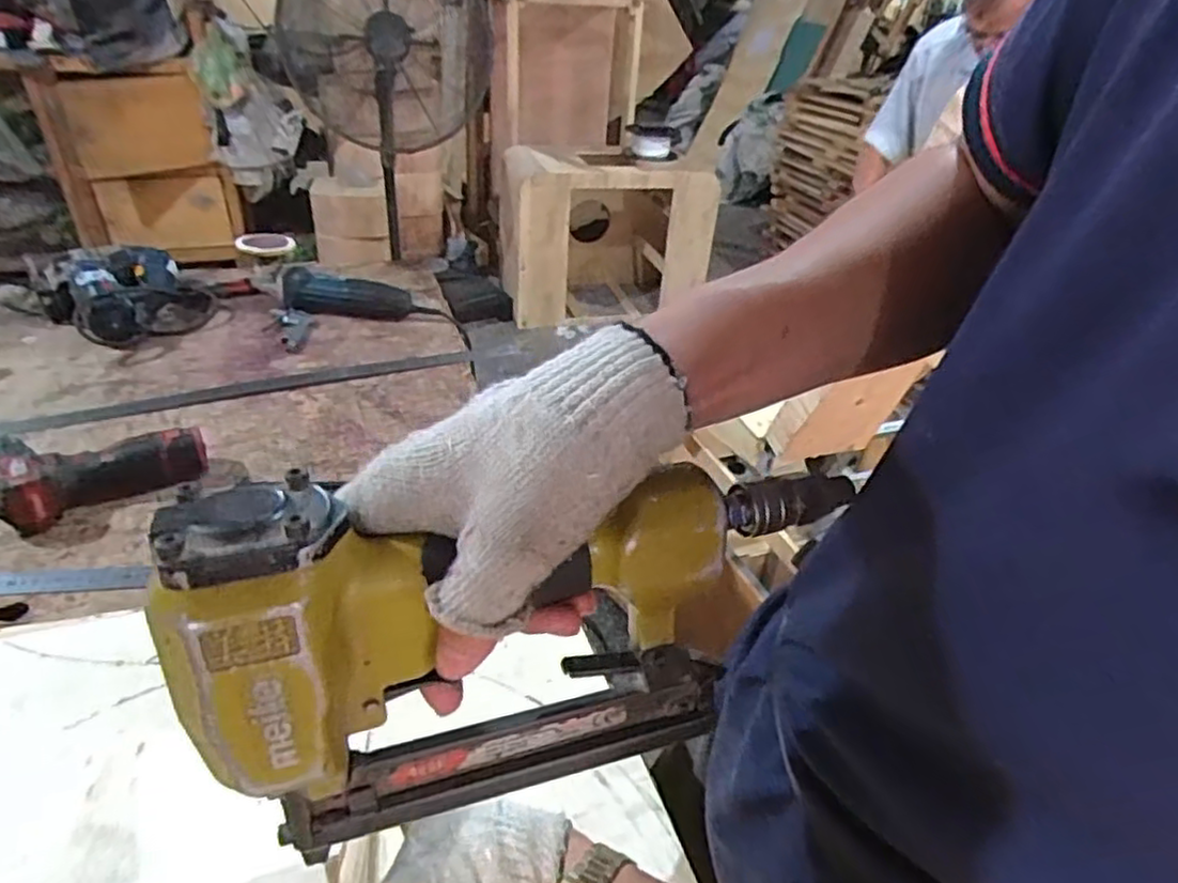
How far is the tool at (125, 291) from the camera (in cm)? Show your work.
Edge pixels: (41, 304), (212, 294)
True span parallel to the image plane ≈ 26.6 cm
Span in pixels = √((212 − 41)² + (304 − 294)²) = 171 px
Focal length ≈ 730 px
Depth = focal length × true span / span in pixels = 730 × 26.6 / 171 = 113.6 cm
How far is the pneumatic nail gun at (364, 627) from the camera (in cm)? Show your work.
Edge pixels: (157, 512), (848, 499)
True span parallel to the image plane ≈ 28.9 cm
Span in pixels = √((848 − 157)² + (512 − 499)²) = 691 px
Depth = focal length × true span / span in pixels = 730 × 28.9 / 691 = 30.5 cm
